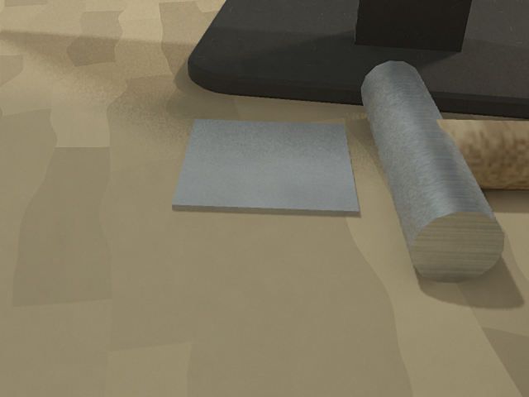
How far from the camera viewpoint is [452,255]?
17.6cm

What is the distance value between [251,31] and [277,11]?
0.133ft

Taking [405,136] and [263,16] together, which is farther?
[263,16]

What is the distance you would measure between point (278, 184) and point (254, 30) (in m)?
0.144

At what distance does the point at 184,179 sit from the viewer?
222mm

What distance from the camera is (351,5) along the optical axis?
0.377 m

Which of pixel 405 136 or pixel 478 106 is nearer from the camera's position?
pixel 405 136

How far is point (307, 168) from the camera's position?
23.0 centimetres

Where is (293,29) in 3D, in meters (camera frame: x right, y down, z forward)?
(0.016, -0.094, 0.337)

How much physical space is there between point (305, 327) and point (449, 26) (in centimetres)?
20.5

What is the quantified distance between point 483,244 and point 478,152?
4.6 centimetres

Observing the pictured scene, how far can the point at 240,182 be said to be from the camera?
0.221 metres

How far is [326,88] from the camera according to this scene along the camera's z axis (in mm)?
277

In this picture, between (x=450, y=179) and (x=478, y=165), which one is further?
(x=478, y=165)

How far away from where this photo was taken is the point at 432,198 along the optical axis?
6.91 inches

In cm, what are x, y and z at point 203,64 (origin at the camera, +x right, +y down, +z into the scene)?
(-2.9, -6.4, 29.2)

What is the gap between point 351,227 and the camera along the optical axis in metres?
0.204

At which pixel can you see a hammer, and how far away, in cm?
(440,174), 18.2 cm
